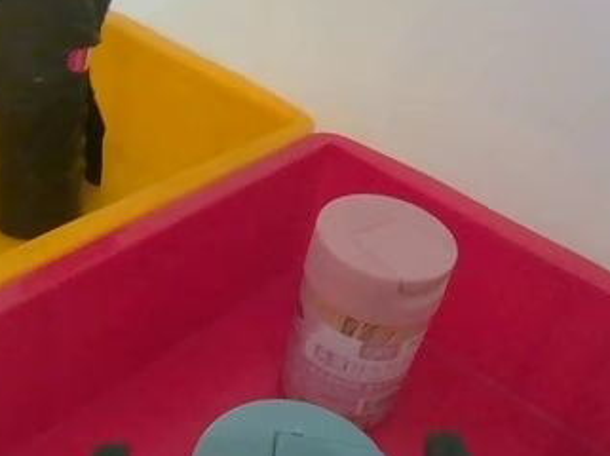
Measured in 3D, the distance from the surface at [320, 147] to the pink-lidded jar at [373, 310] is 10.1 centimetres.
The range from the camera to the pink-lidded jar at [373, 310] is 24.5 centimetres.
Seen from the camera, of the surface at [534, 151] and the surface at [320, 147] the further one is the surface at [534, 151].
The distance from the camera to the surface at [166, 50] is 36.9 centimetres.
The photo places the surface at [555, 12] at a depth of 35.4 centimetres.
